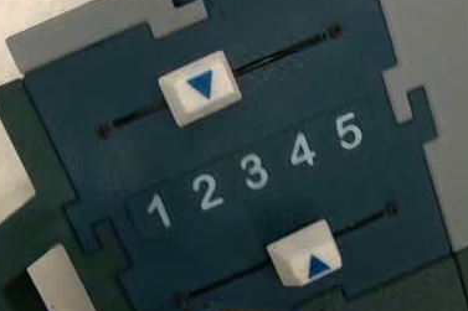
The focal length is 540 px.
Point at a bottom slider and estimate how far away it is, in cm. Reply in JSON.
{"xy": [303, 259], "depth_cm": 15.2}
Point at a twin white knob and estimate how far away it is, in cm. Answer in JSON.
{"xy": [199, 88], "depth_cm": 13.6}
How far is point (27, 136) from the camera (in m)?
0.150
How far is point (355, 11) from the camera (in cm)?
15.0
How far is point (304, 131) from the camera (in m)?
0.156
